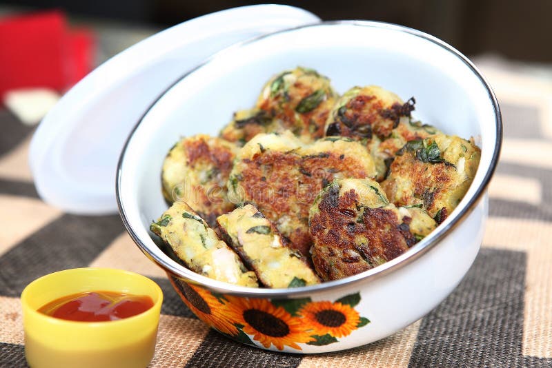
[request] What's the distance to the fried potato patty at (294, 177) from the camera position? A rough figure will do. Reply in plain English.
[reply] 41 centimetres from the camera.
[request] how far between the fried potato patty at (294, 177) and the bowl rim at (366, 273)
A rough figure will do. Reply in plain English.
[reply] My estimate is 8 centimetres.
[request] From the camera's point of view, is the red tomato ketchup at (97, 307) or the white bowl lid at (126, 98) farther away? Reply in plain English.
[reply] The white bowl lid.
